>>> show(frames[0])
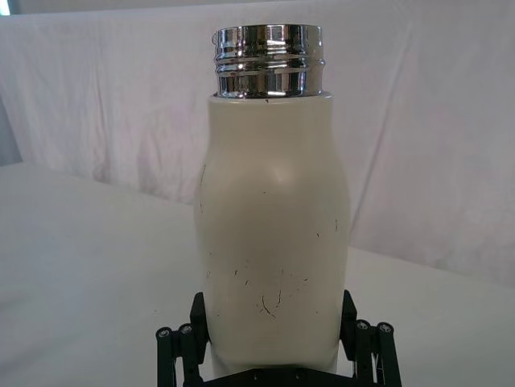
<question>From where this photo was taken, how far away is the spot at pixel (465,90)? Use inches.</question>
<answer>14.2 in</answer>
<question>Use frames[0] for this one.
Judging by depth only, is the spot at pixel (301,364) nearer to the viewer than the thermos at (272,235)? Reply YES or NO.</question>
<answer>NO</answer>
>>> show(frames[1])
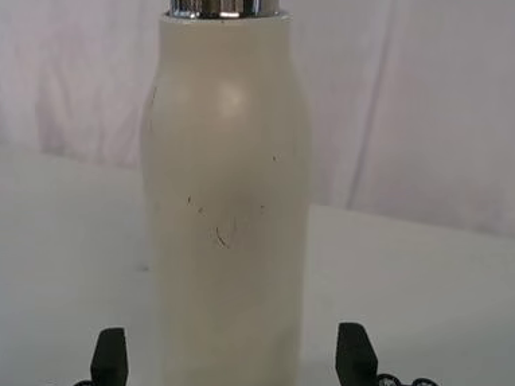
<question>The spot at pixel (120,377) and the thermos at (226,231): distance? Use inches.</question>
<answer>2.3 in</answer>
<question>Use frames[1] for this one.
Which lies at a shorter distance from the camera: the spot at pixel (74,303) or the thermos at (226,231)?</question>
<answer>The thermos at (226,231)</answer>
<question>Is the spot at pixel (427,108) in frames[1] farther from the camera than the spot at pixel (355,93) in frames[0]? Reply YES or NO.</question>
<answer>YES</answer>
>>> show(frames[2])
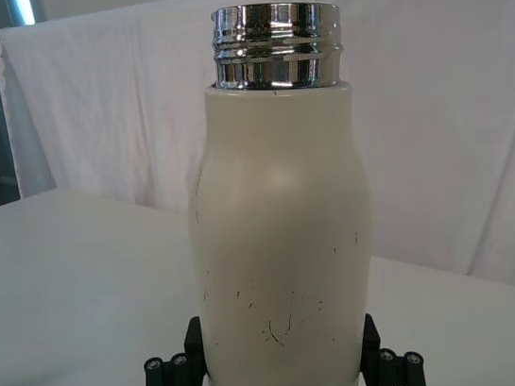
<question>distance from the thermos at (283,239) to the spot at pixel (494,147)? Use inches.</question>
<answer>13.7 in</answer>
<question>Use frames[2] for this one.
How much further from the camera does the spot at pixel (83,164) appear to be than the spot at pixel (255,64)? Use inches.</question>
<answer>26.2 in</answer>
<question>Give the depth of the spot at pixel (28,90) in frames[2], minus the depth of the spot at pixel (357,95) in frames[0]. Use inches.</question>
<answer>14.9 in</answer>
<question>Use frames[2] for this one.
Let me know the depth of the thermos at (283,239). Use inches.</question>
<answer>4.4 in</answer>
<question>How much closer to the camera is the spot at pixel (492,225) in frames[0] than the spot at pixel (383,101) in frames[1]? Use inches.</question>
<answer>4.3 in</answer>
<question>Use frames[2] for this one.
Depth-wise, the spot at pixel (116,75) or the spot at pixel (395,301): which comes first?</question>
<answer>The spot at pixel (395,301)</answer>
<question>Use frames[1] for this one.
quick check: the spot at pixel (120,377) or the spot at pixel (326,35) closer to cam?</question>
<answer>The spot at pixel (120,377)</answer>
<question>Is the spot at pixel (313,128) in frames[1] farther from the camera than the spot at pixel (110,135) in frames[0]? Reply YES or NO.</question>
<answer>NO</answer>
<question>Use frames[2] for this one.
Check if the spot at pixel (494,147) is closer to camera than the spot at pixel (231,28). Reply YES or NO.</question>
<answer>NO</answer>
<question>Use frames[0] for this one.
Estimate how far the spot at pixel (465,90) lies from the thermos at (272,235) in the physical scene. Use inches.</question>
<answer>14.4 in</answer>
